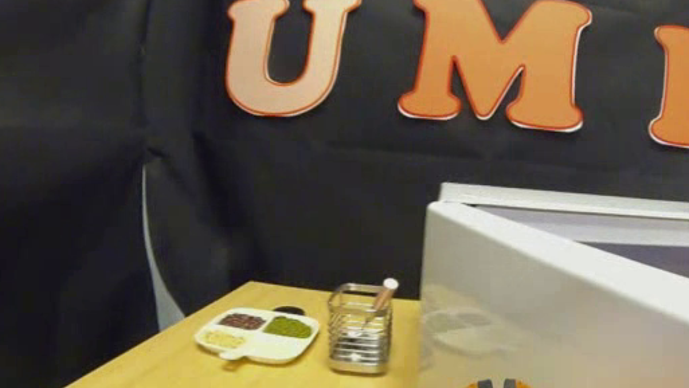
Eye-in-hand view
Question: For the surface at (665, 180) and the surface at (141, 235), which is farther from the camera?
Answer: The surface at (141, 235)

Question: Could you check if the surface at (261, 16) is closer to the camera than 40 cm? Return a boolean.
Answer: False

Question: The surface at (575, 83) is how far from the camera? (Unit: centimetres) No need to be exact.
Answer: Around 74 cm

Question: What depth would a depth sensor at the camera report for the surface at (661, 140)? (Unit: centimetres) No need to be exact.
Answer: Around 70 cm

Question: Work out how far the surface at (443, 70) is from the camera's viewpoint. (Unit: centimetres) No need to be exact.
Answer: Around 80 cm

